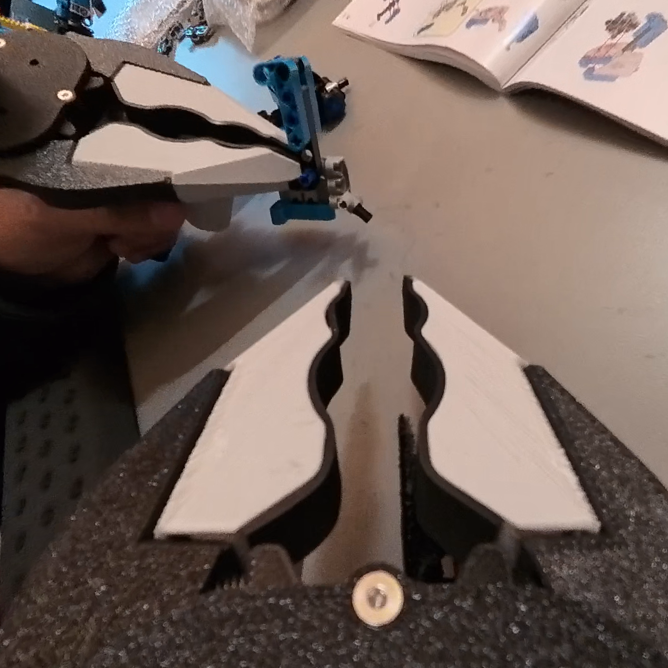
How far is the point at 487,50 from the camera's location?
0.666ft

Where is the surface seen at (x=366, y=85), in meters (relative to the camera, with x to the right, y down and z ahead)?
(0.024, -0.162, 0.274)

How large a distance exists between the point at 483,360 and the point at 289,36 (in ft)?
1.22

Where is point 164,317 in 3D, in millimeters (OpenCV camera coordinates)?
(-109, -11, 297)

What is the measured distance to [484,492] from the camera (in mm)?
66

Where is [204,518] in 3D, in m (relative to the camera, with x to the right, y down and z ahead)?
(-0.019, 0.028, 0.068)

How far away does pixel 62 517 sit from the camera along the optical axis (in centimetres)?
24.0

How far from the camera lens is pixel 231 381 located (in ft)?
0.31

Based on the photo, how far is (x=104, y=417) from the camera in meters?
0.26

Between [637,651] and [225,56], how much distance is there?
49.3cm

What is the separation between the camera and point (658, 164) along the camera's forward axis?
150 mm

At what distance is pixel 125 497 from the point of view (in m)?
0.07

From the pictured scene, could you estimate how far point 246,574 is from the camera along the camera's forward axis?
66 mm

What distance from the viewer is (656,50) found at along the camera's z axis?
0.15 m
